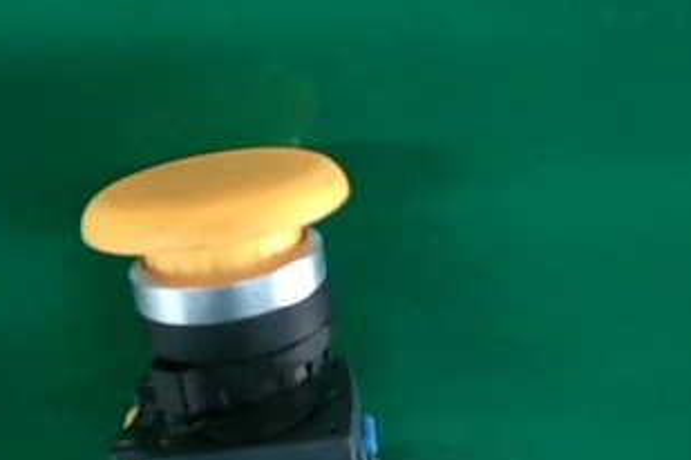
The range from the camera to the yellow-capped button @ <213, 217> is 11.6 centimeters.
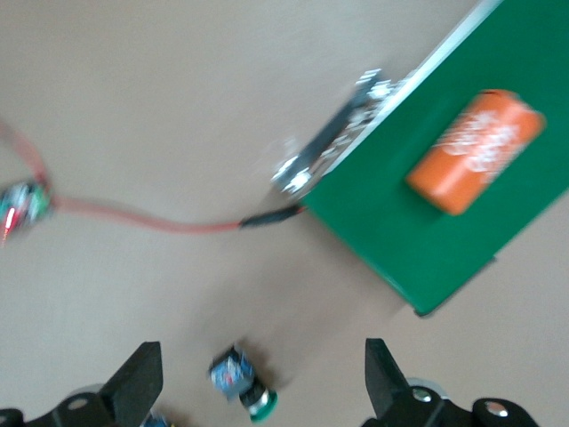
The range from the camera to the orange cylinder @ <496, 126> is 24.2 centimeters.
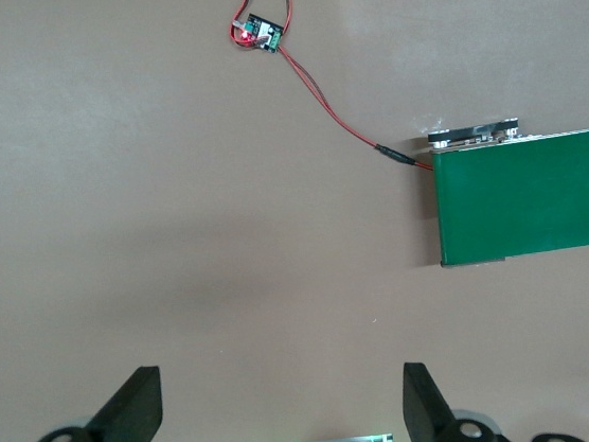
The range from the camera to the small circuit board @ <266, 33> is 54.1 centimeters.
